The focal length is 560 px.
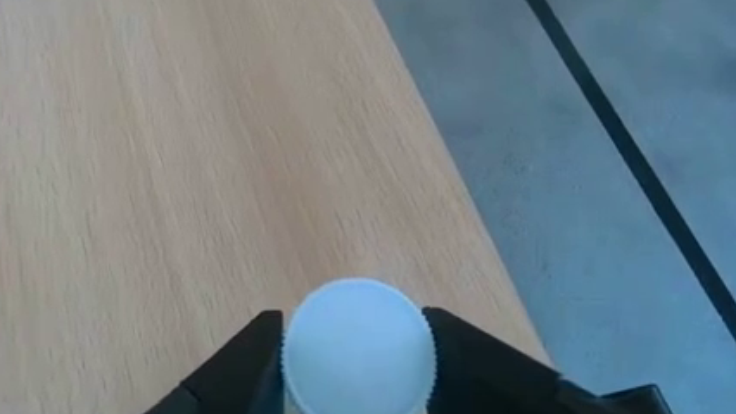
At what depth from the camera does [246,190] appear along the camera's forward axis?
178 millimetres

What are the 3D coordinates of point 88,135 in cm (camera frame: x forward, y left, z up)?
(17.0, 8.9, 2.3)

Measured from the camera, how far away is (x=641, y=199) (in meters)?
1.63

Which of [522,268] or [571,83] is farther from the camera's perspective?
[571,83]

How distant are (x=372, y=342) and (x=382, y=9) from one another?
1679 millimetres

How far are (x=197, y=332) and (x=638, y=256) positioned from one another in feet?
5.15

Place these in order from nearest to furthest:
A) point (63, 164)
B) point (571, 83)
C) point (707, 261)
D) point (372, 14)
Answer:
1. point (63, 164)
2. point (372, 14)
3. point (707, 261)
4. point (571, 83)

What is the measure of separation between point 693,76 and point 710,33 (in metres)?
0.26

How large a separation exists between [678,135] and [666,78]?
0.722 feet

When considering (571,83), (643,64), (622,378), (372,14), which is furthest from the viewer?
(643,64)

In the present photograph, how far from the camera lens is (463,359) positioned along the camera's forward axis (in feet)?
0.28

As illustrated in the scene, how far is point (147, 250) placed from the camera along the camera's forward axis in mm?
159

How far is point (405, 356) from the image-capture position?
9.5cm

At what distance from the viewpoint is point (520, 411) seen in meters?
0.07

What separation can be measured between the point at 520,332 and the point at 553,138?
5.017ft

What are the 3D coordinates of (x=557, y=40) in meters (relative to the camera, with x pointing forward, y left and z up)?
(1.824, -0.577, 0.513)

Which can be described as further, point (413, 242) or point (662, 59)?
point (662, 59)

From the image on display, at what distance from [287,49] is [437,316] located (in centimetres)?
14.0

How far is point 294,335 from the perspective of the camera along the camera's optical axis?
93 millimetres

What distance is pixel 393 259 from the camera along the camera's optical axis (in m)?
0.18

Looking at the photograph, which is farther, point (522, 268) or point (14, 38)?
point (522, 268)

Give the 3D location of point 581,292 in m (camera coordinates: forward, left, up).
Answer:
(1.419, -0.517, -0.212)

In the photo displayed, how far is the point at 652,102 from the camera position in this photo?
1.83m
